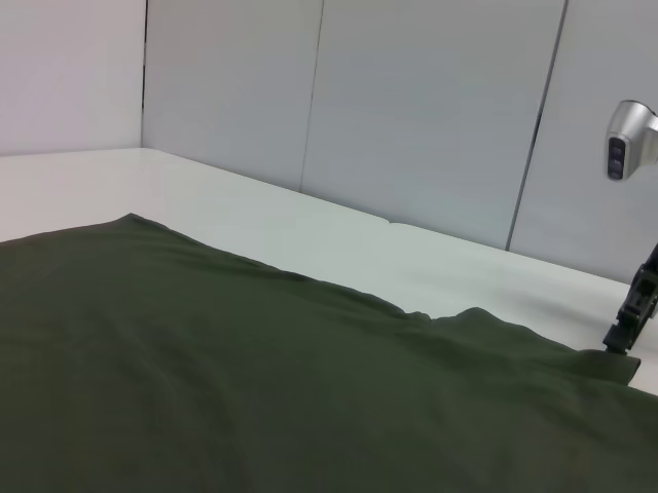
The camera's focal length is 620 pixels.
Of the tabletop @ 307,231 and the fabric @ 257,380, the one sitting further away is the tabletop.
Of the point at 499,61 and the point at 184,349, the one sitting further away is the point at 499,61.
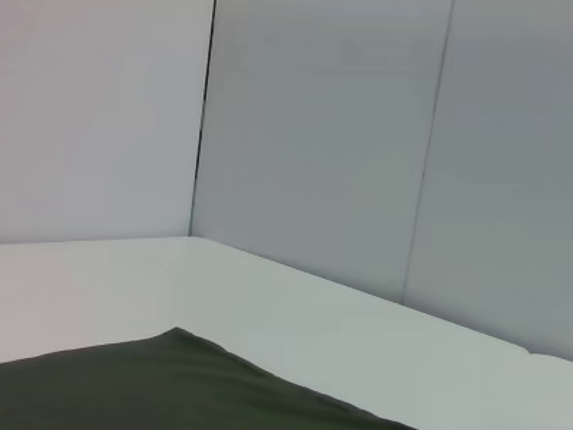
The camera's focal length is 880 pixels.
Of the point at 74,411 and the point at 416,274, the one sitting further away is the point at 416,274.
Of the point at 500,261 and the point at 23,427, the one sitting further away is the point at 500,261.
